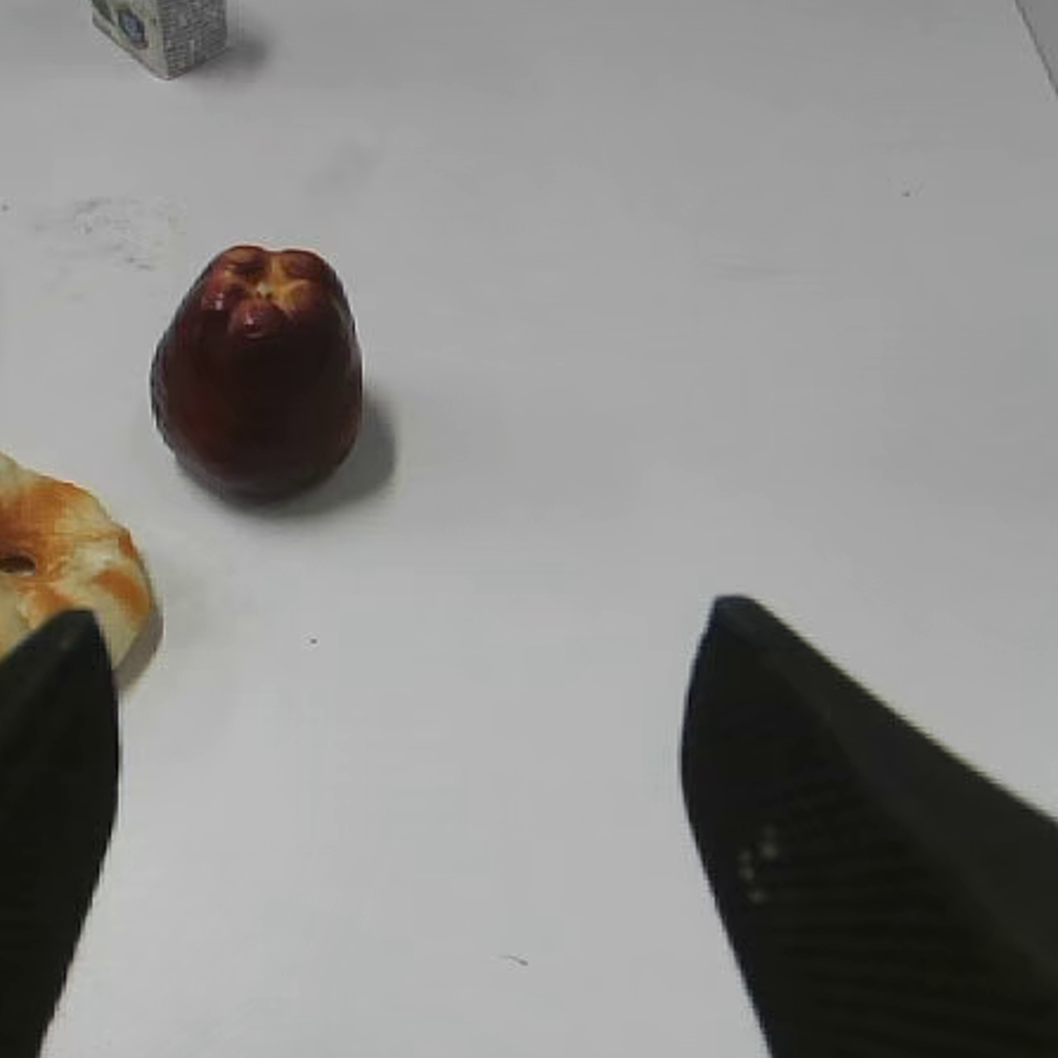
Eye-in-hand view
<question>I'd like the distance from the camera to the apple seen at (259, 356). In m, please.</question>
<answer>Approx. 0.345 m.</answer>
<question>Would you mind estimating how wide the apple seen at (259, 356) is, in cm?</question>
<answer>Approx. 6.6 cm.</answer>
